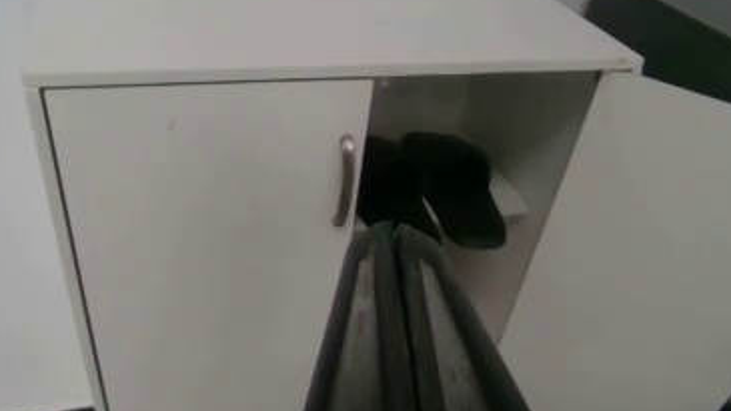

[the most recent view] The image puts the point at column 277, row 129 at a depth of 0.46 m.
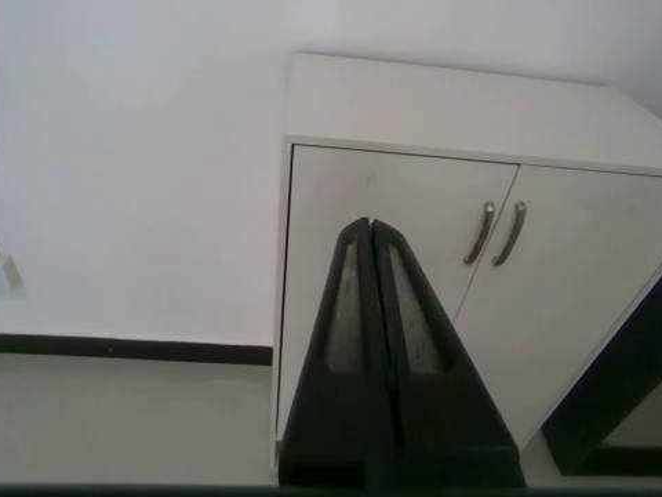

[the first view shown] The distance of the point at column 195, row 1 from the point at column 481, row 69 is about 0.23 m.
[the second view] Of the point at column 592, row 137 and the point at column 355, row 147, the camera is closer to the point at column 355, row 147.
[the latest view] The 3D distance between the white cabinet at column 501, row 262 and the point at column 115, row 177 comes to 0.58 m.
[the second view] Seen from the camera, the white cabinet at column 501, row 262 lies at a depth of 0.51 m.
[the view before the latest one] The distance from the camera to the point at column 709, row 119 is 0.52 m.
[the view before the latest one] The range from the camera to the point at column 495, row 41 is 0.52 m.
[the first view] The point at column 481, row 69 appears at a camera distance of 0.49 m.
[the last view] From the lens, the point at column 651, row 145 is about 0.49 m away.
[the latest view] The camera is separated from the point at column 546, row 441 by 0.95 m.
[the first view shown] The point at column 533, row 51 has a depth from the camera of 0.52 m.
